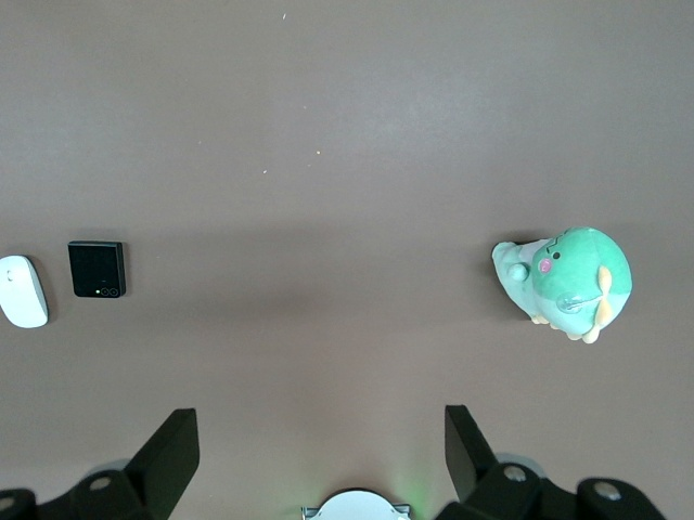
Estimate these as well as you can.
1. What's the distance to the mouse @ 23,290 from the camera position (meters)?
0.612
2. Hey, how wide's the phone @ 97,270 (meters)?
0.077
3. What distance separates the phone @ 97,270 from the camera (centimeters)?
61.0
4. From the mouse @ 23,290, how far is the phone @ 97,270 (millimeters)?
115
